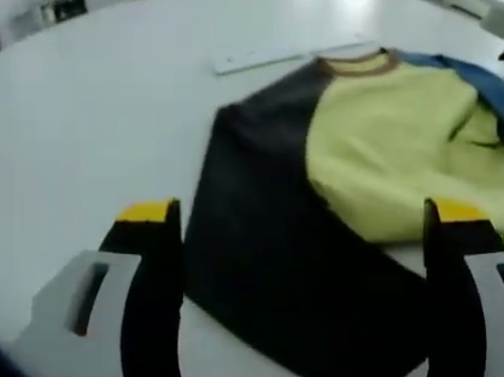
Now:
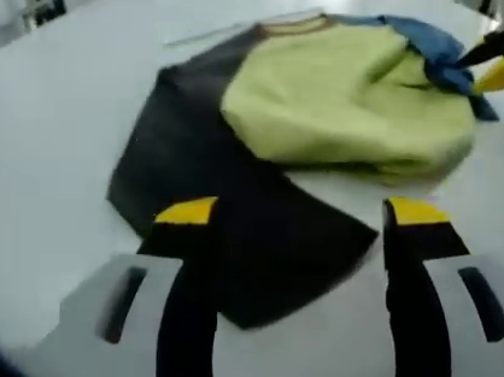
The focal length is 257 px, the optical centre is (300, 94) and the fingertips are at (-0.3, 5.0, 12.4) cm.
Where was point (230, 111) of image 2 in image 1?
[318, 178]
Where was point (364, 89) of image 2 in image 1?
[445, 150]
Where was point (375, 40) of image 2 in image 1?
[446, 89]
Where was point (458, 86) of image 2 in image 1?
out of view
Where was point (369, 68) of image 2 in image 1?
[447, 124]
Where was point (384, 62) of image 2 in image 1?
[457, 117]
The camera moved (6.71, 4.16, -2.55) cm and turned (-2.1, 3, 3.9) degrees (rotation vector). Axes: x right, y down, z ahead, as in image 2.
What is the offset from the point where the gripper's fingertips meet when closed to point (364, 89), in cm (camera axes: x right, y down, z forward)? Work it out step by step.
Match in image 1: (445, 150)
Lens distortion: too large to triangulate
Estimated depth ≈ 25.1 cm
Right of the camera ≈ 6.5 cm
Down from the camera ≈ -0.5 cm
Offset = (right, down, depth) - fingertips = (6.5, -0.5, 25.1) - (-0.3, 5.0, 12.4) = (6.8, -5.5, 12.7) cm
Is that point where the fingertips would close? no
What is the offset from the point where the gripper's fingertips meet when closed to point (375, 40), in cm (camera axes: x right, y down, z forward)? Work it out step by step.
Match in image 1: (446, 89)
Lens distortion: too large to triangulate
Estimated depth ≈ 33.8 cm
Right of the camera ≈ 10.4 cm
Down from the camera ≈ -7.5 cm
Offset = (right, down, depth) - fingertips = (10.4, -7.5, 33.8) - (-0.3, 5.0, 12.4) = (10.7, -12.5, 21.4) cm
Is that point where the fingertips would close? no
